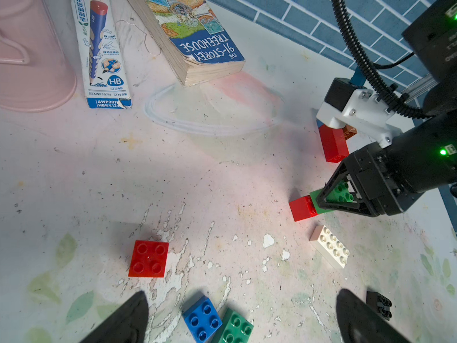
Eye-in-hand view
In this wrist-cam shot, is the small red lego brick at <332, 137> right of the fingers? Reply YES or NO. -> YES.
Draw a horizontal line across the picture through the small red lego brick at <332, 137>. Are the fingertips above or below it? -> Below.
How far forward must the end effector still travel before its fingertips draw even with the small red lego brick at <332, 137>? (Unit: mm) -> Approx. 322 millimetres.
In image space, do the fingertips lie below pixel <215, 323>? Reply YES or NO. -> NO.
